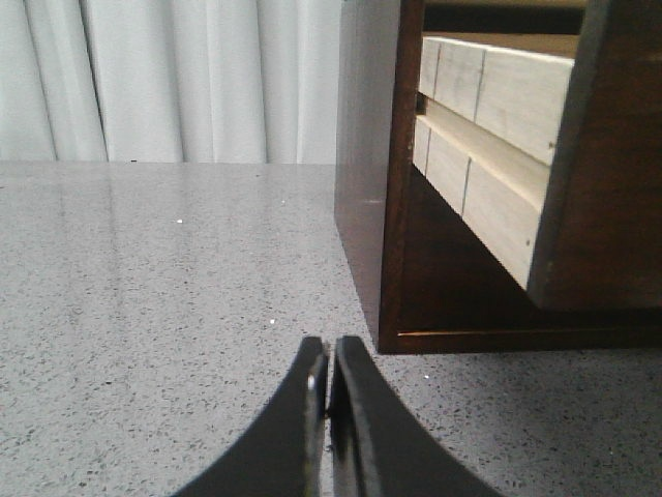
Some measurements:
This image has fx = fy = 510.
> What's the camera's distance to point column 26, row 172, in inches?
26.7 in
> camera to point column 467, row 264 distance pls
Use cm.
29.0 cm
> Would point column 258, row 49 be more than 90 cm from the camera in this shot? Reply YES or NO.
NO
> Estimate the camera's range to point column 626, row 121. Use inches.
4.6 in
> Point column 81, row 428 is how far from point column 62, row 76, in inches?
23.8 in
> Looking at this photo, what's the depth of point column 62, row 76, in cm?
70.6 cm
